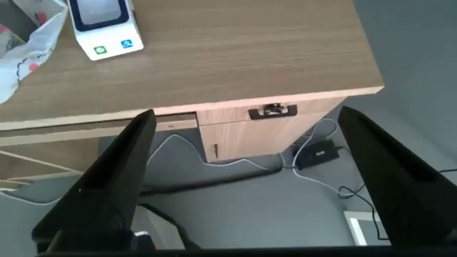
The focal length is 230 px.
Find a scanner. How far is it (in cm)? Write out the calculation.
Location: (103, 25)
Opposite edges: (74, 32), (134, 17)
Size in pixels = sqrt((134 - 74)^2 + (32 - 17)^2) = 62 px
Real size: about 9.6 cm
Distance from the camera = focal length * real size / size in pixels = 230 * 9.6 / 62 = 35.6 cm
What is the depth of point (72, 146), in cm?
87.8
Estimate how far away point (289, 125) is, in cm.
61.2
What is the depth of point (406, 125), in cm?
133.1
